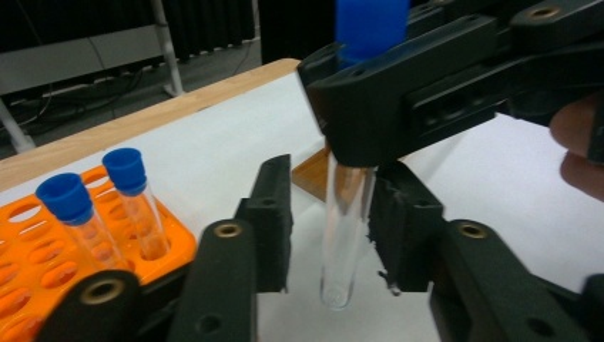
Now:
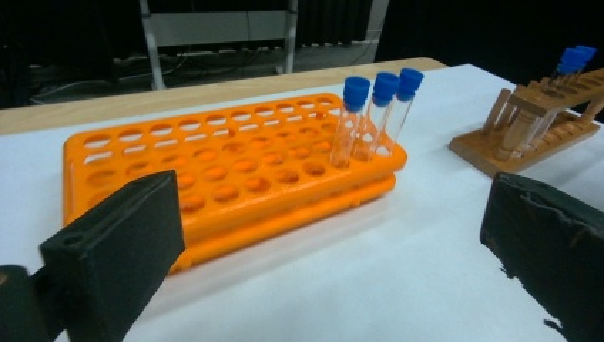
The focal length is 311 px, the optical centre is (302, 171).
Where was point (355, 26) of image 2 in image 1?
[241, 25]
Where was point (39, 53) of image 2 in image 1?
out of view
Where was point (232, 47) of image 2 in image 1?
[109, 74]
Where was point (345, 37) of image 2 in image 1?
[233, 38]
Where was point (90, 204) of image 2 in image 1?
out of view
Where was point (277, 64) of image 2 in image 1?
[165, 83]
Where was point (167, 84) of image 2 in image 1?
[33, 135]
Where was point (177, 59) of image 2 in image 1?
[41, 101]
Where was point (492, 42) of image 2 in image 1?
hidden
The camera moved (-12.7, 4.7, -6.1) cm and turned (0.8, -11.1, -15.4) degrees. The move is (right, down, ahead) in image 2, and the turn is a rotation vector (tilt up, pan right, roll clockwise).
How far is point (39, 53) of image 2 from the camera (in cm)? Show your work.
Match in image 1: out of view, so can't triangulate
Depth by eye ≈ 152.9 cm
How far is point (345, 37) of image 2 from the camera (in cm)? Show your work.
Match in image 1: (233, 38)
Lens distortion: small
With the camera's turn undone = (233, 38) rotated by (-0.8, 11.1, 15.4) degrees = (330, 39)
Disparity in x = 330 − 345 = -15 px
Pixels from centre = 330 − 302 = 28 px
Depth = (focal length × move right − pixels from centre × move ahead) ÷ disparity = (311 × (-12.7) − 28 × (-6.1)) ÷ (-15) = (-3949.7 − (-170.8)) ÷ (-15) = -3778.9 ÷ (-15) = 251.9 cm
